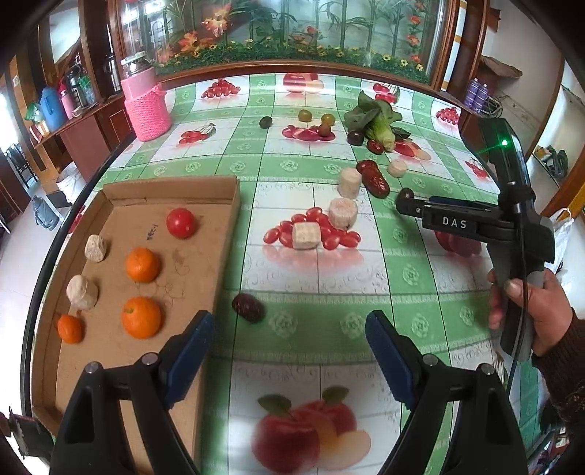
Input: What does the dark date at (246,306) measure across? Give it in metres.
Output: 0.018 m
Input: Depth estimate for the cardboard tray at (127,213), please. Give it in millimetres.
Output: 231 mm
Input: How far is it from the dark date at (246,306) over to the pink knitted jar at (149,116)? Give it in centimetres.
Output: 38.5 cm
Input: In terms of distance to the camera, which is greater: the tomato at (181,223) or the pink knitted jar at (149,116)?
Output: The pink knitted jar
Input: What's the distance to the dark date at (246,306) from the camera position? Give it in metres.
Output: 0.167 m
